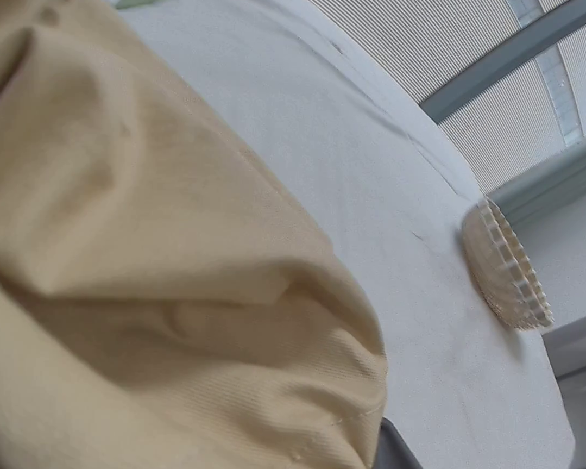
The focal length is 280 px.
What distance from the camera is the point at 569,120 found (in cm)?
104.0

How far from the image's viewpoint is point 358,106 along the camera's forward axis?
439 millimetres

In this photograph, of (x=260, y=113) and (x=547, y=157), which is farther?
(x=547, y=157)

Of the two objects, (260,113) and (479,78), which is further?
(479,78)

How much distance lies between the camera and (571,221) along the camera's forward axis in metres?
1.252

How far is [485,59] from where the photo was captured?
3.318 ft

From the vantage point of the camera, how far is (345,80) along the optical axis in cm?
47.4

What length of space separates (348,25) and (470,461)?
1375mm

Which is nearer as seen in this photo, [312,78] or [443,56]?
[312,78]

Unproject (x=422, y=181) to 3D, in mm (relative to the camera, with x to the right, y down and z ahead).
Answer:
(227, -99, 464)

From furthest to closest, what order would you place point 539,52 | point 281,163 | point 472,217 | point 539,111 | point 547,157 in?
point 547,157 > point 539,111 > point 539,52 > point 472,217 > point 281,163

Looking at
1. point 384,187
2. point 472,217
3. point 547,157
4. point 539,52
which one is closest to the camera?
point 384,187

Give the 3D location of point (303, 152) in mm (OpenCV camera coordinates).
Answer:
(8, -76, 260)

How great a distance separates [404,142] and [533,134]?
1.317 metres

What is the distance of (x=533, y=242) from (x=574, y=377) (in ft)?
3.577

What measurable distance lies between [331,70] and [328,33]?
0.303 meters

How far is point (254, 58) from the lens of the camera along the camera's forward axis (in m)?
0.303

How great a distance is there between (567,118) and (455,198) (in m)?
1.306

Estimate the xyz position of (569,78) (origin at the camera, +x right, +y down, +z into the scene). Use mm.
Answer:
(1307, -855, 883)

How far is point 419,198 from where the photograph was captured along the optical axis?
403mm

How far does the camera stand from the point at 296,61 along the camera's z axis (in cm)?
37.8

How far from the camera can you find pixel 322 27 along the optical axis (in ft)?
2.135

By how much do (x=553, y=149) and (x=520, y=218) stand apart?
49.1 centimetres
